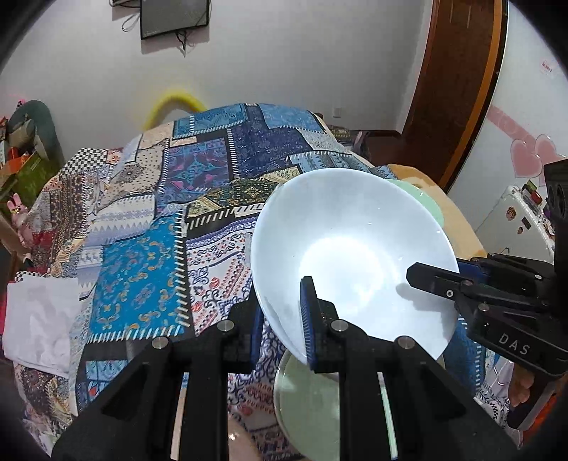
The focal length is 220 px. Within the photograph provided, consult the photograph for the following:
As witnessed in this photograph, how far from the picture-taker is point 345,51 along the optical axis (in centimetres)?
120.3

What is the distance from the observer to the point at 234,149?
58.3 centimetres

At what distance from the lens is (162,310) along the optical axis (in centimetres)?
23.4

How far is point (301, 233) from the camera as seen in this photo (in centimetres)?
15.4

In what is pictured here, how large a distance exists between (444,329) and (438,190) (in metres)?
0.396

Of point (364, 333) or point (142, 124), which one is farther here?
point (142, 124)

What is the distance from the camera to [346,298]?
0.147 metres

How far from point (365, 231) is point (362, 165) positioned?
41.5 cm

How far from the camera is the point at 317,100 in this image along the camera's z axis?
1.490 m

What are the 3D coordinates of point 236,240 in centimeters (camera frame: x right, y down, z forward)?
(-6.7, 1.6, 29.5)

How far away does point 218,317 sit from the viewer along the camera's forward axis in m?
0.238

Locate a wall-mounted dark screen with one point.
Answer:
(173, 18)

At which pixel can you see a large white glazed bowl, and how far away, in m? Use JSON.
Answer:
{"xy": [351, 255], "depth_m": 0.164}

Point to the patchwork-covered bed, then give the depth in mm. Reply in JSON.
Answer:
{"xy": [142, 269], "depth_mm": 268}

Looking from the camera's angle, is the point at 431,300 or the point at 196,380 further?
the point at 431,300

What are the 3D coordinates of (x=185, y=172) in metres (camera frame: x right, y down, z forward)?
(-0.263, -0.149, 0.522)

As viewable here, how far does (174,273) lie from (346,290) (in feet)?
0.765

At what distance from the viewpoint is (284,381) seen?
0.170 meters

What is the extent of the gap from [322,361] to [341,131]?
1590 mm

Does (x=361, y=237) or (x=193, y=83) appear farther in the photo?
(x=193, y=83)
